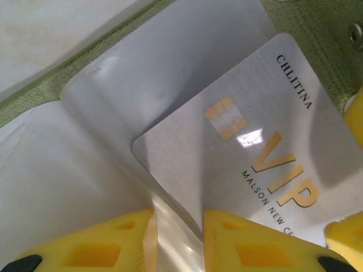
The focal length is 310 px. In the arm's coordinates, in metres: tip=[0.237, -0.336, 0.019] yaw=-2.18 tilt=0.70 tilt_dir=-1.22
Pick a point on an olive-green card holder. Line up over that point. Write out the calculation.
Olive-green card holder: at (314, 15)
Going straight down, the gripper lands at: (178, 224)
Offset right in the picture ≈ 0.060 m
Offset up in the picture ≈ 0.076 m
Picture right, in the arm's axes = (cos(yaw), sin(yaw)) = (cos(-2.18), sin(-2.18)) = (-0.572, -0.820)
Picture up, in the arm's axes = (-sin(yaw), cos(yaw)) = (0.820, -0.572)
Move = offset right × picture right + offset up × picture up = 0.060 × (-0.572, -0.820) + 0.076 × (0.820, -0.572) = (0.028, -0.093) m
New position = tip + move = (0.237, -0.336) + (0.028, -0.093) = (0.265, -0.429) m
Distance to move = √(0.028² + (-0.093)²) = 0.097 m
Lined up already (within 0.02 m)? 0.097 ≥ 0.02, so no
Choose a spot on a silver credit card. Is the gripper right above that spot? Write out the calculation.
Silver credit card: at (267, 141)
Going straight down, the gripper lands at: (178, 224)
Offset right in the picture ≈ 0.022 m
Offset up in the picture ≈ 0.025 m
Picture right, in the arm's axes = (cos(yaw), sin(yaw)) = (cos(-2.18), sin(-2.18)) = (-0.572, -0.820)
Picture up, in the arm's axes = (-sin(yaw), cos(yaw)) = (0.820, -0.572)
Move = offset right × picture right + offset up × picture up = 0.022 × (-0.572, -0.820) + 0.025 × (0.820, -0.572) = (0.008, -0.032) m
New position = tip + move = (0.237, -0.336) + (0.008, -0.032) = (0.245, -0.368) m
Distance to move = √(0.008² + (-0.032)²) = 0.033 m
Lined up (within 0.02 m)? 0.033 ≥ 0.02, so no
